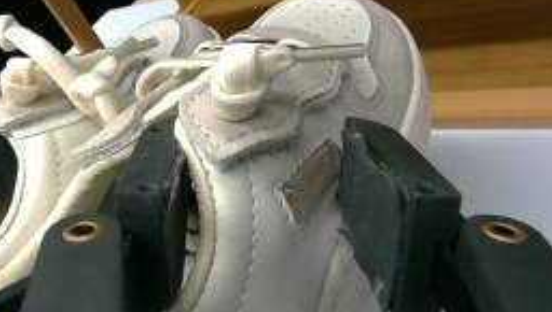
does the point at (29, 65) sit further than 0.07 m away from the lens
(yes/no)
Yes

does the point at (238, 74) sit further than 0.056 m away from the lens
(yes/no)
Yes

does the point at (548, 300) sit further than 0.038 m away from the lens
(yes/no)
Yes

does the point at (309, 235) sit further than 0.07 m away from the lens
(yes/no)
Yes

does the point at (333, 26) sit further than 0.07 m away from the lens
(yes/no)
Yes

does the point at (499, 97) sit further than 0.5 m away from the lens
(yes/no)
No

